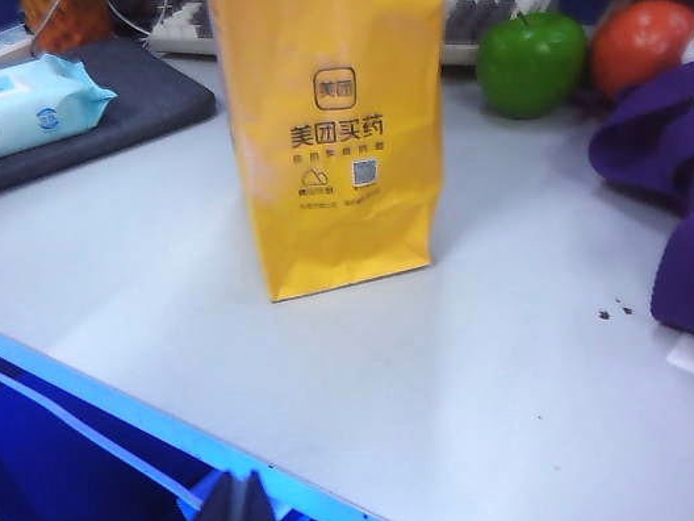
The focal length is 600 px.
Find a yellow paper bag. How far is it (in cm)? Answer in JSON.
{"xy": [327, 21], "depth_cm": 25.6}
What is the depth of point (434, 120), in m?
0.295
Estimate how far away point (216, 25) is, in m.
0.258
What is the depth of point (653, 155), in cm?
33.9
